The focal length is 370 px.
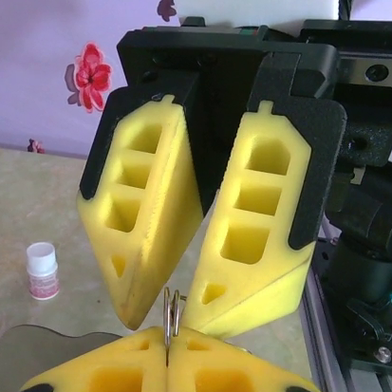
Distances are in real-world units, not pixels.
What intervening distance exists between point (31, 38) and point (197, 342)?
2.316ft

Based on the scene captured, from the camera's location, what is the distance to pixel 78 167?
636 millimetres

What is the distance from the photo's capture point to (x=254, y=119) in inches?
4.07

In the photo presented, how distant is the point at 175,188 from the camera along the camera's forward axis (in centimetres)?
11.5

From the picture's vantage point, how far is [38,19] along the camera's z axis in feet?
2.063

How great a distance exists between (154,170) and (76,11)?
625 millimetres

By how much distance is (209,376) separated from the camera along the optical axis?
0.071 meters

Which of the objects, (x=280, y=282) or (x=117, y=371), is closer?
(x=117, y=371)

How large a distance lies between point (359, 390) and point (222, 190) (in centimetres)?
29.2

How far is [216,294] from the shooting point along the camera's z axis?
9.3cm

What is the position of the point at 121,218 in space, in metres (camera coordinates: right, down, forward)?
(-0.023, 0.007, 0.112)

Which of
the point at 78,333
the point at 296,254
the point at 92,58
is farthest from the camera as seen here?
the point at 92,58

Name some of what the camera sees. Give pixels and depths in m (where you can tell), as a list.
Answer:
- tiny white bottle [41, 270]: 0.332 m
- keyring [173, 311]

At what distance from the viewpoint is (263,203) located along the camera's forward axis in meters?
0.100

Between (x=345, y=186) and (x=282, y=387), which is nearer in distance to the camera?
(x=282, y=387)

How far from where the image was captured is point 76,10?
61.8 centimetres

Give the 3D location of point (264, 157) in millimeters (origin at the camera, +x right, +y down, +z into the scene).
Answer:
(19, -11, 105)

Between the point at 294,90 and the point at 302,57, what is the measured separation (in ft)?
0.038
